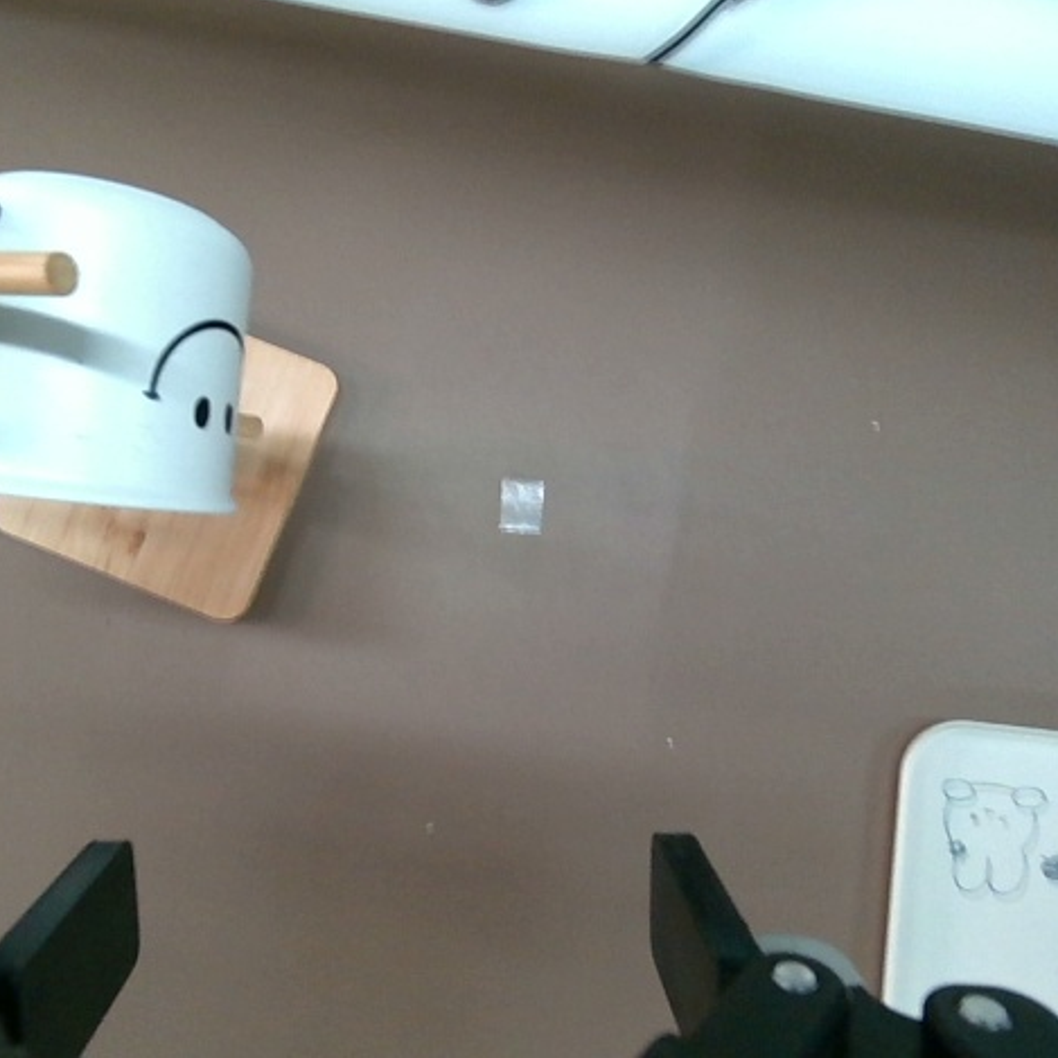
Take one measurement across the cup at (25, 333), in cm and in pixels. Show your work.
Actual size ≈ 8.5 cm
Edge pixels: (14, 492), (38, 172)
Size in pixels = √((38 - 14)² + (492 - 172)²) = 321 px
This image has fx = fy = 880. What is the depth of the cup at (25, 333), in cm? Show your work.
Distance = focal length · actual size / size in pixels = 880 · 8.5 / 321 = 23.3 cm
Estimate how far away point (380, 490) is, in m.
0.519
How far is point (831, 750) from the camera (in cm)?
50.6
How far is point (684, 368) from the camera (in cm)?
52.4
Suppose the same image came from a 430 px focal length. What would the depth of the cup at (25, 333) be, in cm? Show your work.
Distance = focal length · actual size / size in pixels = 430 · 8.5 / 321 = 11.4 cm
